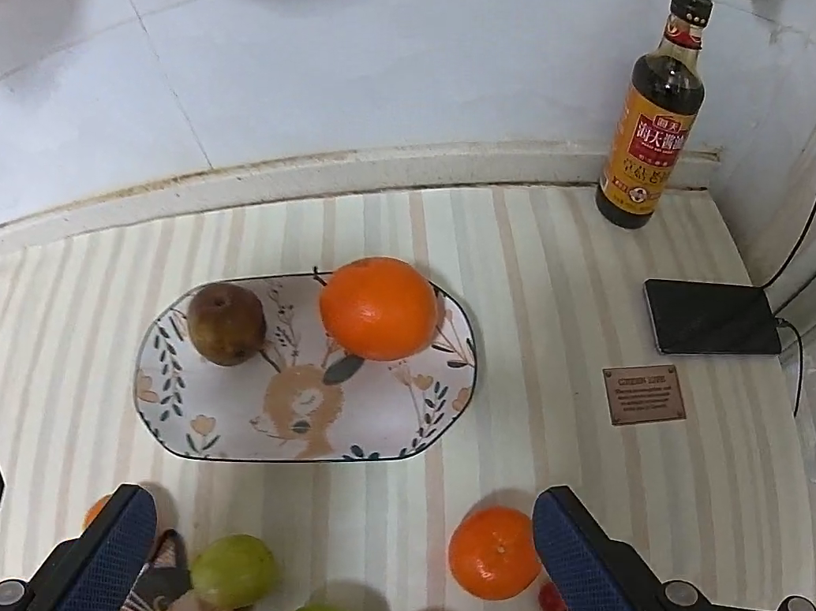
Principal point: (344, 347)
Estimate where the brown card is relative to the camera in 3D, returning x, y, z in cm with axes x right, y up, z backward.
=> (24.2, -3.2, -34.2)
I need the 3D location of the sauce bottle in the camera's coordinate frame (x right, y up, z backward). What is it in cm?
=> (24.6, 19.9, -26.8)
